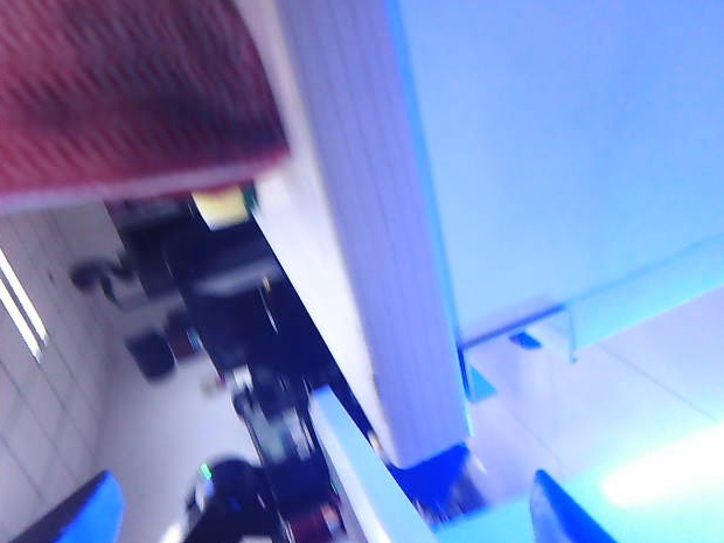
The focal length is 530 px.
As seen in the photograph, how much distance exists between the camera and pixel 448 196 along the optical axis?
0.13m

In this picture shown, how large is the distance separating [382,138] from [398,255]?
28mm

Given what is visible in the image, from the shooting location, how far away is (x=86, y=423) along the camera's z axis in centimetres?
540.8

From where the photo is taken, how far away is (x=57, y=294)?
5847 millimetres

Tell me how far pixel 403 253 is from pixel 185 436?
18.430ft

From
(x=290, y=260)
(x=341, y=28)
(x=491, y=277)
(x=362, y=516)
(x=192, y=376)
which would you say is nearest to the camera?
(x=341, y=28)

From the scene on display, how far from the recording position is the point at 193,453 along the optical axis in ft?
16.28

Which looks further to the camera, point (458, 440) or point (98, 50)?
point (458, 440)

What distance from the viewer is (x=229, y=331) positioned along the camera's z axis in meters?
2.25

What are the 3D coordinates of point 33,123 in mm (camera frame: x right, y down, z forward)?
(-70, -32, 115)

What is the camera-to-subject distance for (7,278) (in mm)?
4880

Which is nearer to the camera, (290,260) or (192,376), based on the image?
(290,260)

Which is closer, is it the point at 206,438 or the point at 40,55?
the point at 40,55

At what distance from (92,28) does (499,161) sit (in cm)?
10.4

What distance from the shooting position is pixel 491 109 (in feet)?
0.42

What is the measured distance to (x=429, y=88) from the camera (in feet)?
0.40

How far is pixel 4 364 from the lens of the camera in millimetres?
4279

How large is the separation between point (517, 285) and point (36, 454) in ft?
16.64

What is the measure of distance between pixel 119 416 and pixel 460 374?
639.6 cm

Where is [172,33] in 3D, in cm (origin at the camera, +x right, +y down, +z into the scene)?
(-4.8, -6.0, 13.5)

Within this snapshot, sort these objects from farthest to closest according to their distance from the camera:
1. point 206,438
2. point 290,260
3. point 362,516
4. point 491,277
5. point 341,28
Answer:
point 206,438 > point 362,516 > point 290,260 > point 491,277 > point 341,28

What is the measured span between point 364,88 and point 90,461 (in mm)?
5966

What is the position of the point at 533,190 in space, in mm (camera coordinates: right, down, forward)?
(45, -21, 140)
